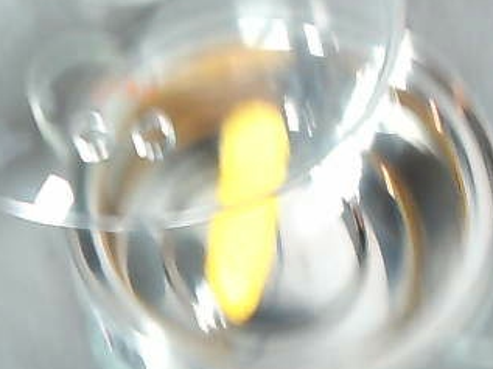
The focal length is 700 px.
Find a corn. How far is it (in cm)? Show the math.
Pixel: (248, 212)
Endpoints: (231, 323), (260, 99)
Size in the image = sqrt((260 - 231)^2 + (323 - 99)^2) = 226 px
Real size ≈ 14.1 cm
Depth = focal length * real size / size in the image = 700 * 14.1 / 226 = 43.7 cm
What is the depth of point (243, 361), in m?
0.366
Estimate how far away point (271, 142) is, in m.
0.427
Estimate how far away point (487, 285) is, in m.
0.356
